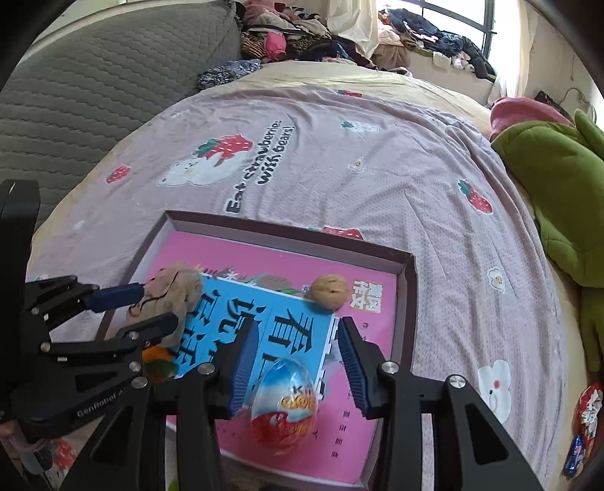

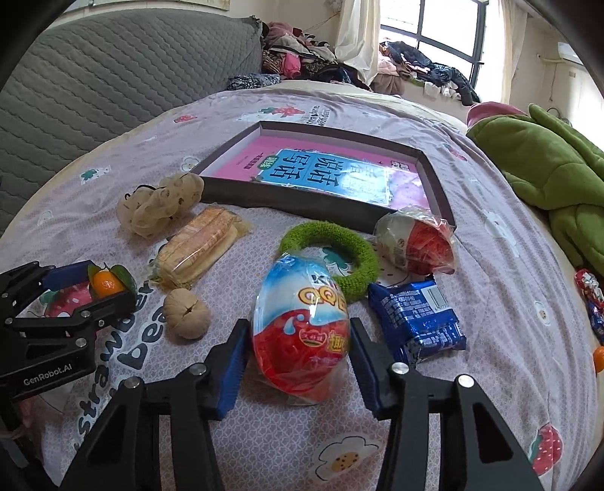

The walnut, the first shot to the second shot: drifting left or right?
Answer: Left.
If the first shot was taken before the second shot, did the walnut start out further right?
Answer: Yes.
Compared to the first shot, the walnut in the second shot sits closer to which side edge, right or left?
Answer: Left.
